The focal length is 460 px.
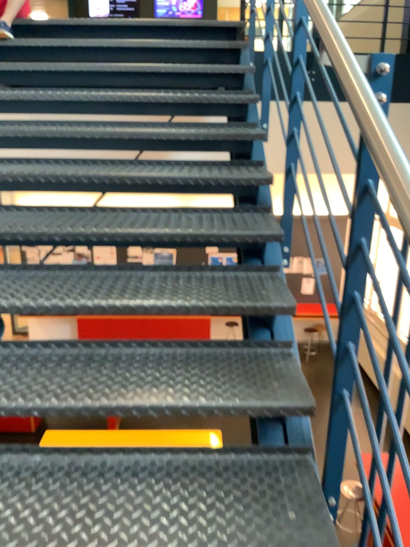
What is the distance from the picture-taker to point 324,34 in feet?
2.92

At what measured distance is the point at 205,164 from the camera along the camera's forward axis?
220 centimetres

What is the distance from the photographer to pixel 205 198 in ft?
6.63

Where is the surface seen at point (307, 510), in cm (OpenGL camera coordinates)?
(25, -58, -111)

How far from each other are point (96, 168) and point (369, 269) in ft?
4.83

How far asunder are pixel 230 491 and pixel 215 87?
89.7 inches

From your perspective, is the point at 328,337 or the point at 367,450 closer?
the point at 367,450

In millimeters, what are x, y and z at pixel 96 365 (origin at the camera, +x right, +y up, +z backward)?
(-328, -297, -1403)

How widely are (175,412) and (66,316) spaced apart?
49 centimetres

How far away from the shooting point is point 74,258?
1.75 meters

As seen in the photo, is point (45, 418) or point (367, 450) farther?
point (45, 418)

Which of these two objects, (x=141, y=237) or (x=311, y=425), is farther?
(x=141, y=237)

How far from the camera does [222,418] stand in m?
1.23

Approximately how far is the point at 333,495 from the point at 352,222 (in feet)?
2.38

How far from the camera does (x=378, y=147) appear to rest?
64cm

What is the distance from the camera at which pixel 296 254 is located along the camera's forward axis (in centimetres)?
169

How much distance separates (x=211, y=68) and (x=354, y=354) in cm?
234

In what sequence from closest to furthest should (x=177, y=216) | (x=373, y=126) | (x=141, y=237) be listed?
(x=373, y=126)
(x=141, y=237)
(x=177, y=216)

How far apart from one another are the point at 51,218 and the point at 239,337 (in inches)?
33.6

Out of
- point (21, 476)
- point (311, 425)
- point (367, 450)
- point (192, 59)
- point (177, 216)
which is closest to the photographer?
point (367, 450)

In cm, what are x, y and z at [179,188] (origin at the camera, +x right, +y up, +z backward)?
(-11, 36, -207)

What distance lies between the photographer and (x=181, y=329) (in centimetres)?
163

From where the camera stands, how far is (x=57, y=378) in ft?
4.40
